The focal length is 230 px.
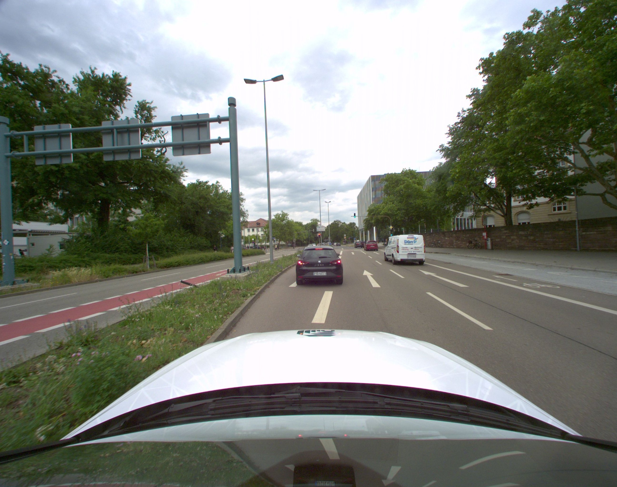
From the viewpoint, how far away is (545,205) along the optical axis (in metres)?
34.6

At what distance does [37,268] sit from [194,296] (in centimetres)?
1825

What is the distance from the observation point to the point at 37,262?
1608 centimetres

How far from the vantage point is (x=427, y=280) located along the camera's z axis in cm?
902

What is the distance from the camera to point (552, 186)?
677 inches

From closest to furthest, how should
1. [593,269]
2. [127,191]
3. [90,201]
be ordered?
[593,269] → [90,201] → [127,191]

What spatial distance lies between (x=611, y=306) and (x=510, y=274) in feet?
18.0

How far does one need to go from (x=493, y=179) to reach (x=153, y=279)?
24.3m

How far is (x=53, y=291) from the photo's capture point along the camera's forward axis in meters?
10.7

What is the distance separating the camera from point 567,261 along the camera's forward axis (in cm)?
1160

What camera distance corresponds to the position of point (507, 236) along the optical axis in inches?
857

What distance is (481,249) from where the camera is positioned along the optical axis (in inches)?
951

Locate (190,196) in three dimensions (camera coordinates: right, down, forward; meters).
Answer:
(-18.85, -6.90, 35.46)

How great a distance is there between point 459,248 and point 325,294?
26999 millimetres

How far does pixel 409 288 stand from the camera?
7629mm

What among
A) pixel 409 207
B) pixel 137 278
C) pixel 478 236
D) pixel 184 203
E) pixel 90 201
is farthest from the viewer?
pixel 409 207

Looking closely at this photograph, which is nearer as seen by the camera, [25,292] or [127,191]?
[25,292]

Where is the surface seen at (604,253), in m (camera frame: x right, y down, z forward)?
(17.55, 0.66, 13.88)

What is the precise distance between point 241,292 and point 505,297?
7.13 meters

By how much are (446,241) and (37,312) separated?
117 feet

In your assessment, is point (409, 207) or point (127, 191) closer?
point (127, 191)

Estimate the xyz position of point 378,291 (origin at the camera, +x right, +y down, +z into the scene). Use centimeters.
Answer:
(206, 154, 728)
